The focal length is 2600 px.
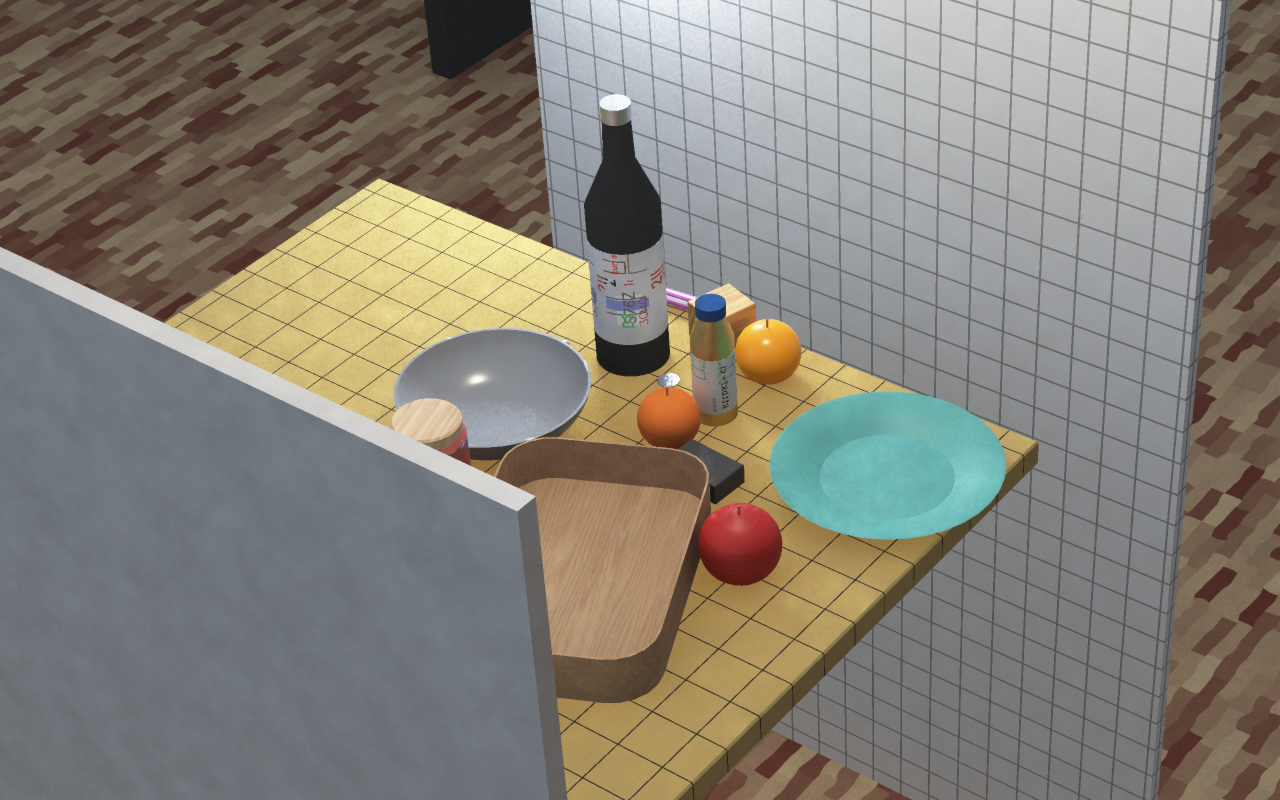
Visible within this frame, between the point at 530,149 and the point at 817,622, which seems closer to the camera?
the point at 817,622

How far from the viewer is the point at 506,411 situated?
2.60 metres

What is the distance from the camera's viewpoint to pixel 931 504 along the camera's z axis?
2.45 meters

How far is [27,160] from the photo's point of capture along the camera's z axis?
4.88m

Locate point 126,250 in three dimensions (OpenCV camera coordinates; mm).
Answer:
(-913, -266, 4616)

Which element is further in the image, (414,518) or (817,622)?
(817,622)

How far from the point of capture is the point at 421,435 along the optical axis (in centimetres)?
238.1

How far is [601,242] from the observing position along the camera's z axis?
2555 millimetres

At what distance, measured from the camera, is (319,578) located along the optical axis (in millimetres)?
2028

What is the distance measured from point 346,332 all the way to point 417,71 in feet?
7.86

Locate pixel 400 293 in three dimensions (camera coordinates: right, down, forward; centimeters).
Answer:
(-25.7, -11.4, 278.9)

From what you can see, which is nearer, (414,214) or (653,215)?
(653,215)

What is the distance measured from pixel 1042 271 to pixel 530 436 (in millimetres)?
623

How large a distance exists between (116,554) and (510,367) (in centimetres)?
55.0

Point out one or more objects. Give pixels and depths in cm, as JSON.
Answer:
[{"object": "bin", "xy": [612, 556], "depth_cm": 242.1}, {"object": "bowl", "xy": [501, 385], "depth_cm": 263.5}]

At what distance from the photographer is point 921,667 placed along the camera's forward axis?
10.815 feet

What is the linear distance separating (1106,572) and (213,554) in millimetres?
1251

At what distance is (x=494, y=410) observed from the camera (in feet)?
8.56
